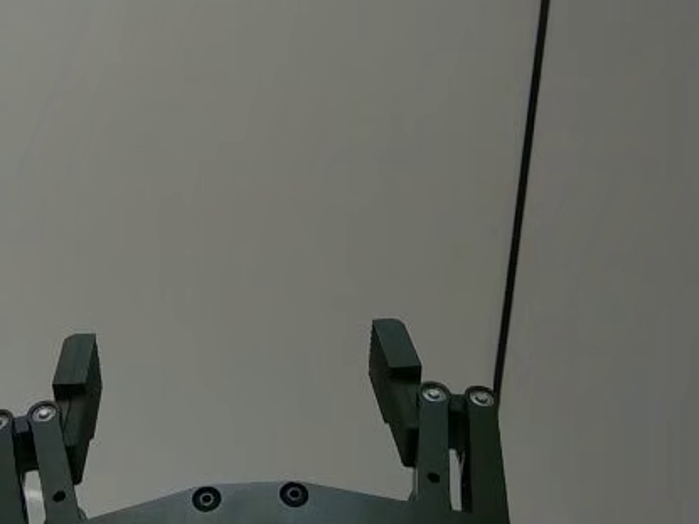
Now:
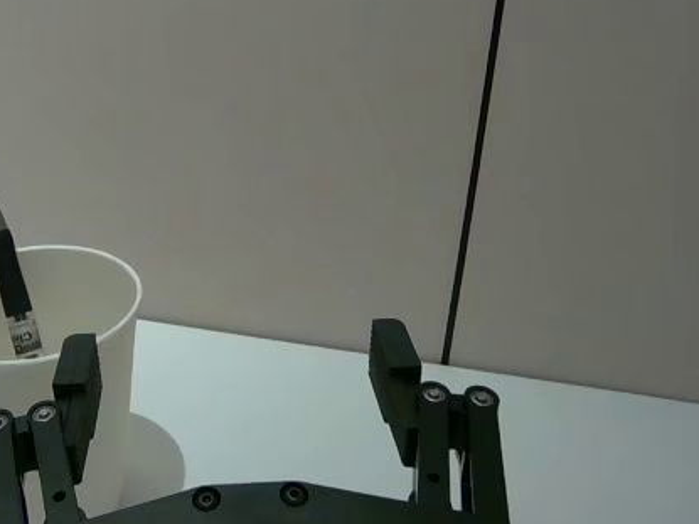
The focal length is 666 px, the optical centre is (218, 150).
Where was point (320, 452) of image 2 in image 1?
out of view
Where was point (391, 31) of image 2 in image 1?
[409, 251]
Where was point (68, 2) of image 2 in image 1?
[59, 190]
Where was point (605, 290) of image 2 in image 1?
out of view
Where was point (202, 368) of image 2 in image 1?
out of view
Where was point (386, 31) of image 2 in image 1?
[403, 251]
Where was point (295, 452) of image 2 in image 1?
out of view
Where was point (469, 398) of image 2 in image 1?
on the gripper
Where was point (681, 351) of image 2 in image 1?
out of view
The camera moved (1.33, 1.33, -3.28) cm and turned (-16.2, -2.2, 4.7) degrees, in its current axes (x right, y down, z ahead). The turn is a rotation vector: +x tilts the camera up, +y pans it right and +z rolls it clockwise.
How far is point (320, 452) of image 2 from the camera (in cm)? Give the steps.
In image 1: out of view, so can't triangulate
Estimated depth ≈ 34.3 cm
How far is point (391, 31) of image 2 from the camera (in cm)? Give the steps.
In image 1: (409, 251)
Lens distortion: small
Without the rotation = (409, 251) rotated by (16.2, 2.2, -4.7) degrees = (437, 44)
Parallax in x = 437 - 391 = 46 px
Pixels from centre = 437 - 218 = 219 px
Depth = (focal length · move right - pixels from centre · move ahead) / parallax = (666 · 1.33 - 219 · (-3.28)) / 46 = (885.78 - (-718.32)) / 46 = 1604.1 / 46 = 34.9 cm
